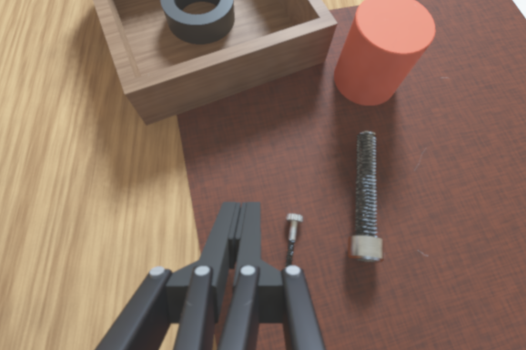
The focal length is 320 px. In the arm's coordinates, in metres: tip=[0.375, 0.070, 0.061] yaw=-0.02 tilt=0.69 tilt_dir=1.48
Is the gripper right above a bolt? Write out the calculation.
Bolt: pixel (292, 235)
Spot straight below the gripper: (243, 222)
Offset right in the picture ≈ 0.028 m
Offset up in the picture ≈ -0.009 m
Picture right, in the arm's axes = (cos(yaw), sin(yaw)) = (cos(-0.02), sin(-0.02)) = (1.000, -0.020)
Picture up, in the arm's axes = (-sin(yaw), cos(yaw)) = (0.020, 1.000)
Move = offset right × picture right + offset up × picture up = 0.028 × (1.000, -0.020) + (-0.009) × (0.020, 1.000) = (0.028, -0.010) m
New position = tip + move = (0.375, 0.070) + (0.028, -0.010) = (0.403, 0.060) m
Distance to move = √(0.028² + (-0.010)²) = 0.030 m
Lined up (within 0.02 m)? 0.030 ≥ 0.02, so no
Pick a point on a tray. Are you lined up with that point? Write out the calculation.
Tray: pixel (257, 13)
Spot straight below the gripper: (243, 222)
Offset right in the picture ≈ 0.007 m
Offset up in the picture ≈ 0.153 m
Picture right, in the arm's axes = (cos(yaw), sin(yaw)) = (cos(-0.02), sin(-0.02)) = (1.000, -0.020)
Picture up, in the arm's axes = (-sin(yaw), cos(yaw)) = (0.020, 1.000)
Move = offset right × picture right + offset up × picture up = 0.007 × (1.000, -0.020) + 0.153 × (0.020, 1.000) = (0.010, 0.153) m
New position = tip + move = (0.375, 0.070) + (0.010, 0.153) = (0.385, 0.223) m
Distance to move = √(0.010² + 0.153²) = 0.153 m
Lined up (within 0.02 m)? 0.153 ≥ 0.02, so no
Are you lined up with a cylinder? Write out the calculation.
Cylinder: pixel (383, 47)
Spot straight below the gripper: (243, 222)
Offset right in the picture ≈ 0.073 m
Offset up in the picture ≈ 0.081 m
Picture right, in the arm's axes = (cos(yaw), sin(yaw)) = (cos(-0.02), sin(-0.02)) = (1.000, -0.020)
Picture up, in the arm's axes = (-sin(yaw), cos(yaw)) = (0.020, 1.000)
Move = offset right × picture right + offset up × picture up = 0.073 × (1.000, -0.020) + 0.081 × (0.020, 1.000) = (0.075, 0.080) m
New position = tip + move = (0.375, 0.070) + (0.075, 0.080) = (0.450, 0.150) m
Distance to move = √(0.075² + 0.080²) = 0.110 m
Lined up (within 0.02 m)? 0.110 ≥ 0.02, so no
